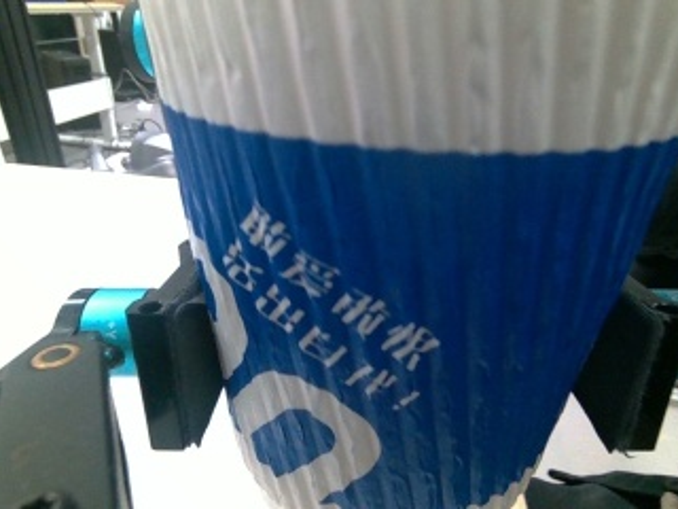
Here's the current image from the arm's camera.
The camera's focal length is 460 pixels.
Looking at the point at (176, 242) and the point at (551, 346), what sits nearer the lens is the point at (551, 346).
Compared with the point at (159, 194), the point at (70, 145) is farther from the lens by 198.1 cm.
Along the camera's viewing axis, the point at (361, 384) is 6.2 cm out.
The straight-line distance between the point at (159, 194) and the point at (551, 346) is 50.5 cm.
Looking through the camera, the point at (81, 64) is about 247.0 cm away.
